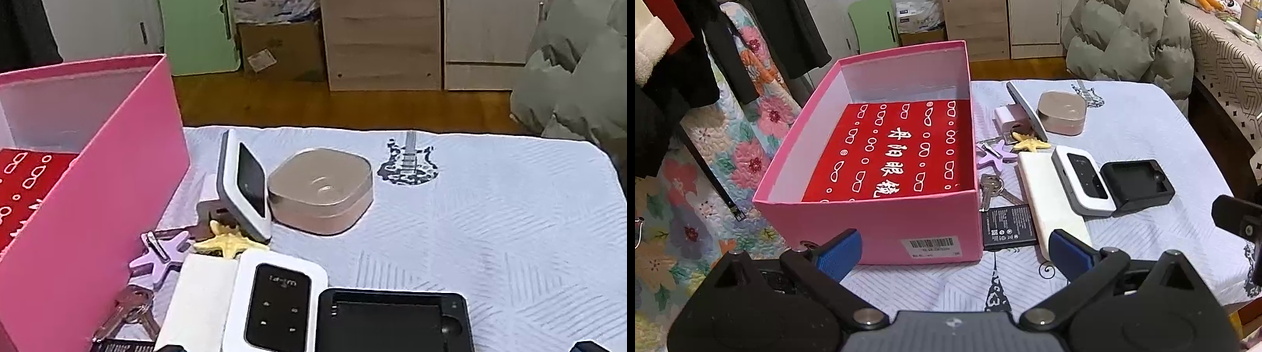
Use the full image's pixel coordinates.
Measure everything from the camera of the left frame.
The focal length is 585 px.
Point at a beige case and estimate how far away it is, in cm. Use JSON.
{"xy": [320, 190], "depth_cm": 42.6}
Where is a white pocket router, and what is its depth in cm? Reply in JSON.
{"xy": [276, 317], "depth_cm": 33.4}
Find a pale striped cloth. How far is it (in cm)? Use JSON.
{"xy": [502, 270], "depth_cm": 39.1}
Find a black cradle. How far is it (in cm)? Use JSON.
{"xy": [397, 339], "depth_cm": 32.3}
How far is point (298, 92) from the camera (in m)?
2.27
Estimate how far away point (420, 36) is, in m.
2.08
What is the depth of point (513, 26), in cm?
201.6
